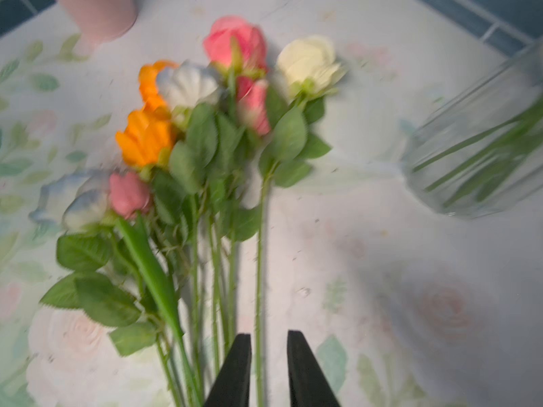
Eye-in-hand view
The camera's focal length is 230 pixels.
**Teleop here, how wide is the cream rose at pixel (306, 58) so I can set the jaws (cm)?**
6.2cm or so.

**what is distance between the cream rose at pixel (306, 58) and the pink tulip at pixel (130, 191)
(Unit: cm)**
It comes to 23.3cm.

